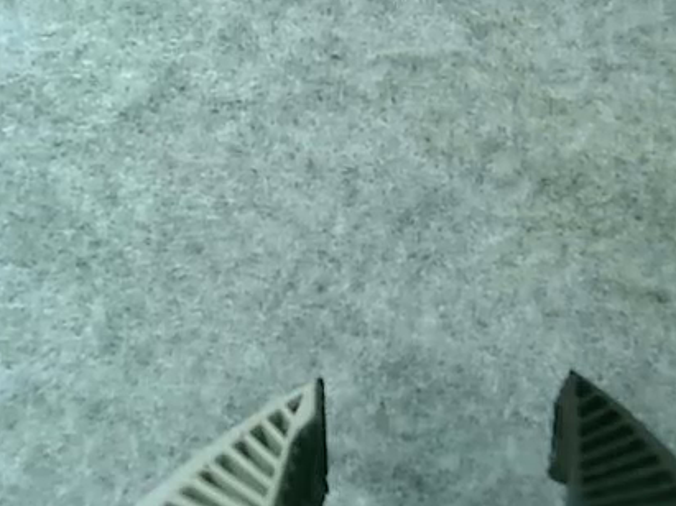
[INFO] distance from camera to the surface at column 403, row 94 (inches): 8
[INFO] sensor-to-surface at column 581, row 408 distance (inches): 4
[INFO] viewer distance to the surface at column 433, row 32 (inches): 8
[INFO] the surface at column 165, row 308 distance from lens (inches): 7
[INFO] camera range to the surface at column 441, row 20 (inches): 8
